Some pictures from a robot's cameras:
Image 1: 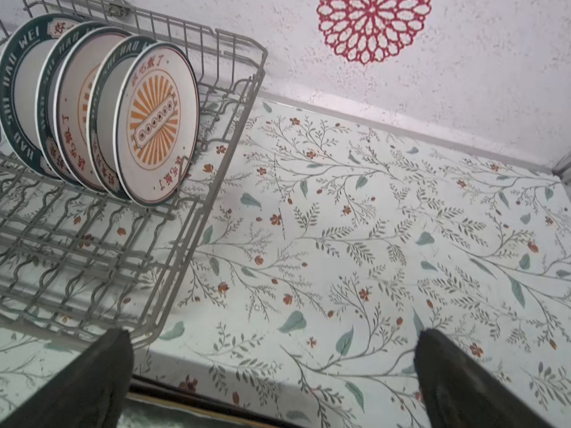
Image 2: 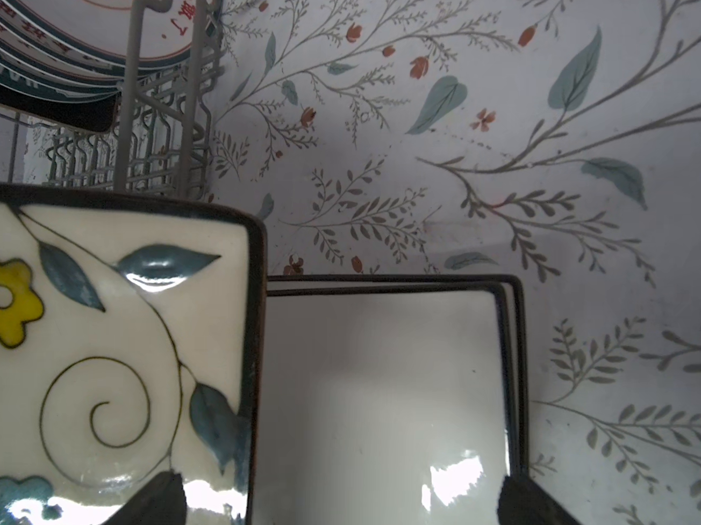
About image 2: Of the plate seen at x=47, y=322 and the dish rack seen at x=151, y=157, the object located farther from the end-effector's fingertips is the dish rack.
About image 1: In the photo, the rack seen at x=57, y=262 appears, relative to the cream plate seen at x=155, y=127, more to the left.
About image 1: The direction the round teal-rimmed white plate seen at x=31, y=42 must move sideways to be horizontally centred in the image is right.
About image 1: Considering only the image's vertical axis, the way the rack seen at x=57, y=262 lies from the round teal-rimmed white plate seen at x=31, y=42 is down.
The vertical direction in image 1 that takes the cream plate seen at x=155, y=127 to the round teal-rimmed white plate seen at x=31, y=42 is up.
